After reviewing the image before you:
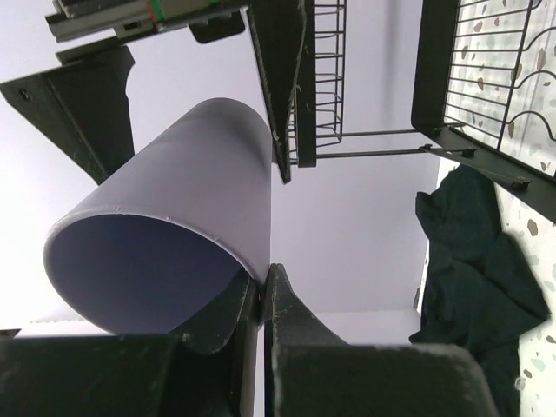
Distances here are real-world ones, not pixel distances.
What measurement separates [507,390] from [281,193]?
0.435m

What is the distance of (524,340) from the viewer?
0.387 meters

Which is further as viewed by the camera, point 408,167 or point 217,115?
point 408,167

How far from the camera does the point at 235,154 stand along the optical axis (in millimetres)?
150

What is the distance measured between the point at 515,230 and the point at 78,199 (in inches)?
28.33

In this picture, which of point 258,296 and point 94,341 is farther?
point 258,296

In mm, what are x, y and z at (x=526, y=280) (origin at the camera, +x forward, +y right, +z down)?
(364, 263, 75)

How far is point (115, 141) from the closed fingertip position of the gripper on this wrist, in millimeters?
105

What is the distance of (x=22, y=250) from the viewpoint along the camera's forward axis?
0.712m

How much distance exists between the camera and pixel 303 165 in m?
0.320

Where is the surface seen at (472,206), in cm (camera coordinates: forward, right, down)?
(46.1, 25.9, -0.7)

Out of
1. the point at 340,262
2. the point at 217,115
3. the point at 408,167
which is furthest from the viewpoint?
the point at 340,262

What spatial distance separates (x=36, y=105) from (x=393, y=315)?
0.754 metres

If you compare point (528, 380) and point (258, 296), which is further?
point (528, 380)

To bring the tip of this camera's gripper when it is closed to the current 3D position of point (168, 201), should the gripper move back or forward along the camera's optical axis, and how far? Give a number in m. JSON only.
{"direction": "back", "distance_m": 0.043}

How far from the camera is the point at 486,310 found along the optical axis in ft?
1.347

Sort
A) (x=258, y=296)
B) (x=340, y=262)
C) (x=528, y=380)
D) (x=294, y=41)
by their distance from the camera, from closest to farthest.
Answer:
(x=258, y=296) < (x=294, y=41) < (x=528, y=380) < (x=340, y=262)

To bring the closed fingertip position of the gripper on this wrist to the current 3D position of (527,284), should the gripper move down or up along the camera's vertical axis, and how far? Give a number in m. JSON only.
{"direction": "down", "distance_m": 0.055}

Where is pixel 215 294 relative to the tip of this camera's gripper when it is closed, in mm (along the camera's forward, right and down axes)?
(13, -24, 15)

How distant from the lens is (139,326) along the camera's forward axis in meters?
0.145

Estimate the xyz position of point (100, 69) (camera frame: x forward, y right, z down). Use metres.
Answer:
(0.180, -0.099, -0.076)

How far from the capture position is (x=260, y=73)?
14.7 cm

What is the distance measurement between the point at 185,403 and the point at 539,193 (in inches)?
12.93

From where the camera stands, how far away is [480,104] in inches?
17.66

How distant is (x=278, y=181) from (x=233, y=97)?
163mm

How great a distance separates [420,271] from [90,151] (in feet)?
2.266

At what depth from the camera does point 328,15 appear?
48.3 centimetres
